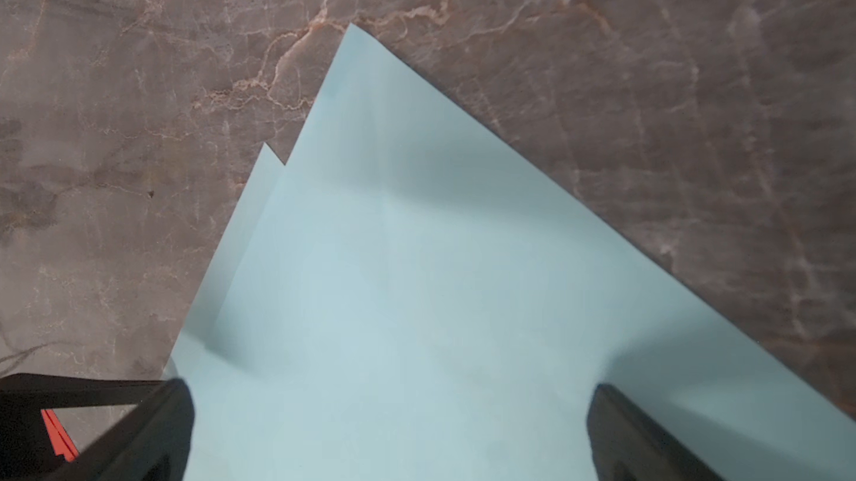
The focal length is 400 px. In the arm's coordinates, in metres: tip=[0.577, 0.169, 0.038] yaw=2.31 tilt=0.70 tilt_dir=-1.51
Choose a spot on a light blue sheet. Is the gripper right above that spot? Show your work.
Light blue sheet: pixel (435, 307)
Spot straight below the gripper: (439, 360)
Gap right in the picture ≈ -0.001 m
Gap up in the picture ≈ 0.015 m
Picture right, in the arm's axes = (cos(yaw), sin(yaw)) = (cos(2.31), sin(2.31)) = (-0.674, 0.739)
Picture up, in the arm's axes = (-sin(yaw), cos(yaw)) = (-0.739, -0.674)
Move = gap right × picture right + gap up × picture up = -0.001 × (-0.674, 0.739) + 0.015 × (-0.739, -0.674) = (-0.010, -0.011) m
New position = tip + move = (0.577, 0.169) + (-0.010, -0.011) = (0.567, 0.158) m
Distance to move = √((-0.010)² + (-0.011)²) = 0.015 m
Lined up (within 0.02 m)? 0.015 < 0.02, so yes
